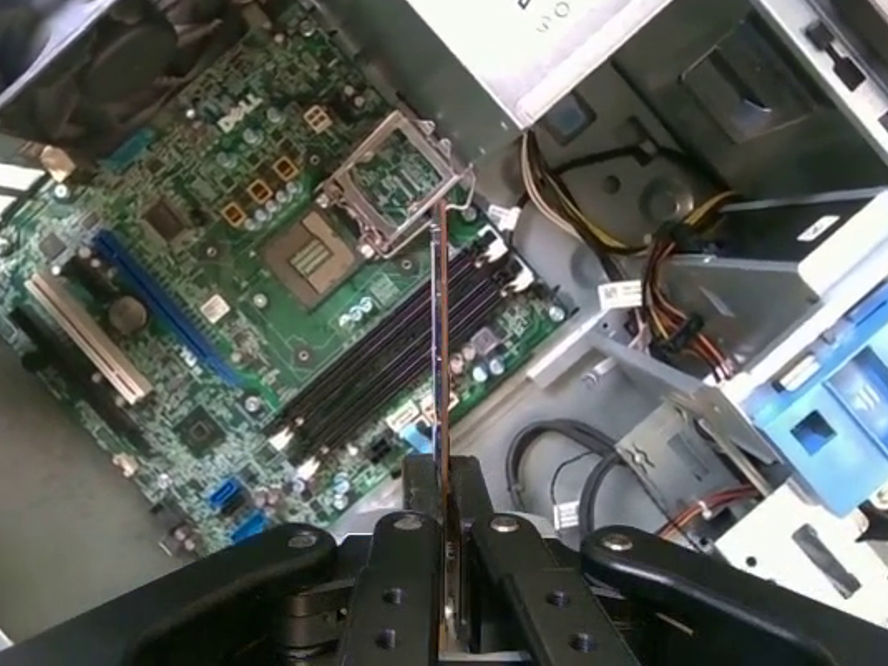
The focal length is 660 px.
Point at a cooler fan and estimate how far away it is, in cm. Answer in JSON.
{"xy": [102, 27], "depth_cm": 22.1}
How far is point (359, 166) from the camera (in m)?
0.352
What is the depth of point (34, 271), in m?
0.358
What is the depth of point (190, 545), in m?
0.353
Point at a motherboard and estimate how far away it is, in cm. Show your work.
Pixel: (216, 296)
Edges: (92, 434), (442, 146)
Size in pixels = √((442 − 92)² + (434 − 146)²) = 453 px
True size ≈ 24.7 cm
Distance from the camera = focal length × true size ÷ size in pixels = 660 × 24.7 ÷ 453 = 36.0 cm
